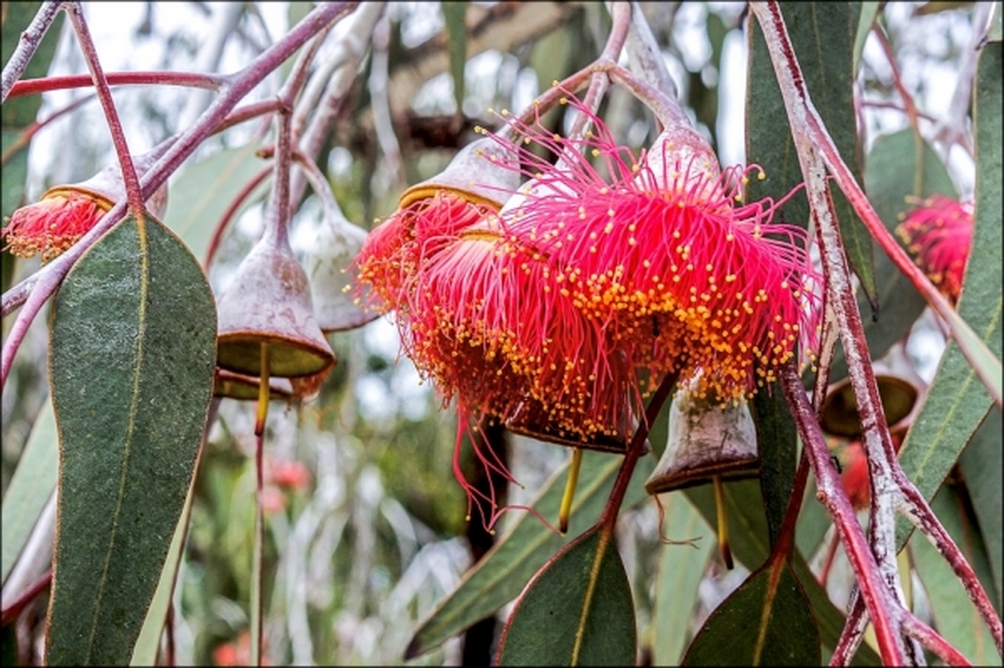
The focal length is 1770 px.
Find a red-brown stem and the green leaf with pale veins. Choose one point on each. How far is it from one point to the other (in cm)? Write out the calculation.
Red-brown stem: pixel (119, 81), depth ≈ 35.2 cm
Green leaf with pale veins: pixel (978, 308), depth ≈ 33.7 cm
Difference across the image ≈ 17.3 cm
Depth difference = 35.2 - 33.7 = 1.5 cm
Total distance = √(difference across the image² + depth difference²) = √(17.3² + 1.5²) = 17.4 cm
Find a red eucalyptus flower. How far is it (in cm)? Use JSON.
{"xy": [670, 256], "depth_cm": 32.1}
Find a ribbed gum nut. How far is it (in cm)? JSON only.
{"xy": [270, 317], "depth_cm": 35.3}
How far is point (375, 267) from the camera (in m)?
0.367
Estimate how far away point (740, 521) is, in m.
0.422
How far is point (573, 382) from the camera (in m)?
0.333
